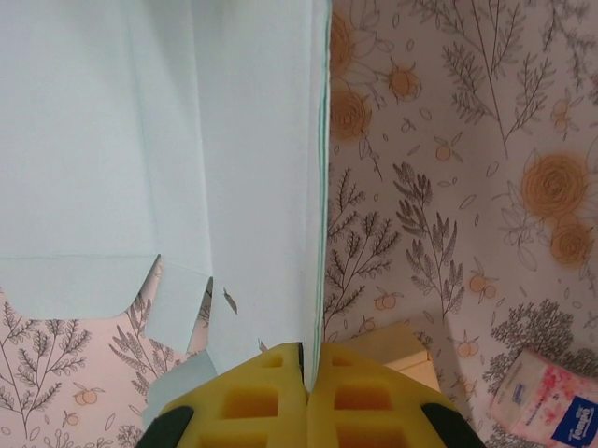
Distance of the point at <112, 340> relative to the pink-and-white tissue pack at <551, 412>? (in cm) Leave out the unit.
28.1
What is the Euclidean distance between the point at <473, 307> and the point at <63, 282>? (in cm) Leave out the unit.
25.6
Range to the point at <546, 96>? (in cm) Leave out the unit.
21.9
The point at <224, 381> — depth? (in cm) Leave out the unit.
7.1
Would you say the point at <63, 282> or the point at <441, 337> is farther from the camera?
point at <441, 337>
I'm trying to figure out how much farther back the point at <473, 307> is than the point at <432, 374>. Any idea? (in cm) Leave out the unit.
3.9
